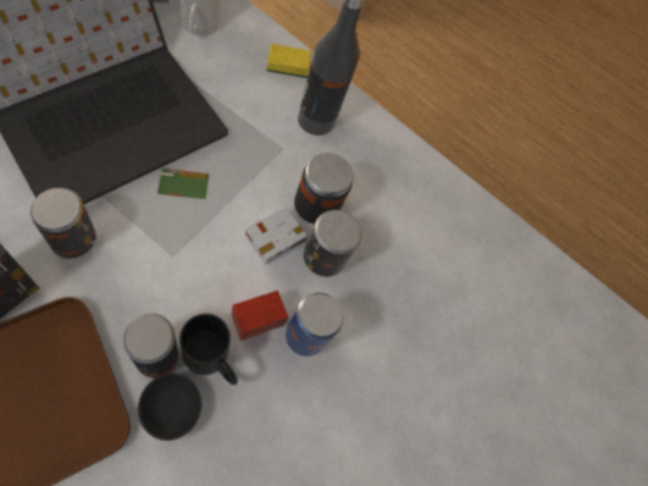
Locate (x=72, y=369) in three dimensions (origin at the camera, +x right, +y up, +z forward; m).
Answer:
(-0.368, -0.185, 0.710)

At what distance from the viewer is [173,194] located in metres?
0.86

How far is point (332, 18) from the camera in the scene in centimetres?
203.7

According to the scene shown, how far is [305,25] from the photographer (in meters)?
1.99

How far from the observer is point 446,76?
2025mm

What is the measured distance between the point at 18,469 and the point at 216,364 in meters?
0.29

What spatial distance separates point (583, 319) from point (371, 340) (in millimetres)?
382

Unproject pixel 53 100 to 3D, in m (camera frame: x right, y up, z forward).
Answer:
(-0.503, 0.264, 0.868)

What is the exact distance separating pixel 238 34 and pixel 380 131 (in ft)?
1.22

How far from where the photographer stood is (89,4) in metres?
0.85

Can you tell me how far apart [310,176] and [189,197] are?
0.23m

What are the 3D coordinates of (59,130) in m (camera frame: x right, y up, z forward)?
(-0.477, 0.203, 0.847)

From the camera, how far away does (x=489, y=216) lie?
0.98 meters

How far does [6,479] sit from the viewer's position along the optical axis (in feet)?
2.10

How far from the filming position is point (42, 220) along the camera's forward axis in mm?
679

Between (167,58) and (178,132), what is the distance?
0.18m

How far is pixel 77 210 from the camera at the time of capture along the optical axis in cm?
69.6
